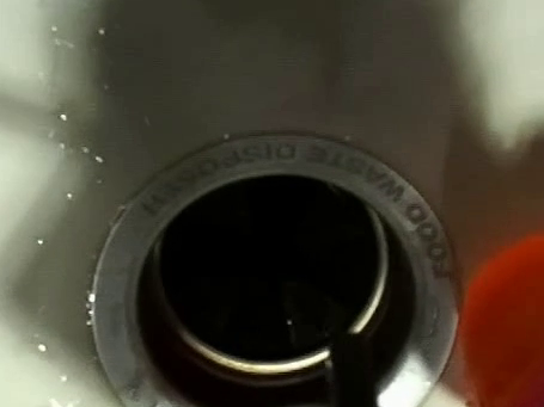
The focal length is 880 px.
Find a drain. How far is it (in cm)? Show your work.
Location: (277, 250)
Edges: (93, 304), (453, 272)
Size in the image = sqrt((453 - 93)**2 + (304 - 272)**2) = 361 px
Physical size ~ 10.9 cm
Distance = focal length * physical size / size in the image = 880 * 10.9 / 361 = 26.6 cm
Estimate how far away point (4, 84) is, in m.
0.231
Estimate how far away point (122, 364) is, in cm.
27.0
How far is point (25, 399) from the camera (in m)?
0.268
